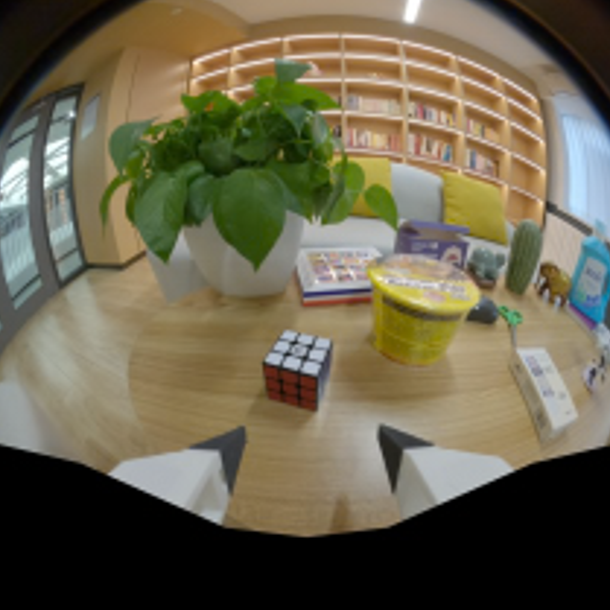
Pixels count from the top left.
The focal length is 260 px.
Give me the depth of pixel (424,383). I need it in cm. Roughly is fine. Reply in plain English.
In this image, the depth of pixel (424,383) is roughly 26 cm.
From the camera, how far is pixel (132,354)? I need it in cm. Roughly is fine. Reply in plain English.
The camera is separated from pixel (132,354) by 30 cm.
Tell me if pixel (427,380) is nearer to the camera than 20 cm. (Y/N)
N
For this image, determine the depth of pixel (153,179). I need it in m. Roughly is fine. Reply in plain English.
Relative to the camera, pixel (153,179) sits at a depth of 0.21 m.
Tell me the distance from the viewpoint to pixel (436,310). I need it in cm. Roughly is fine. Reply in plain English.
The estimated depth of pixel (436,310) from the camera is 22 cm.
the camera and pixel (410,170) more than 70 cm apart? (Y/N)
Y
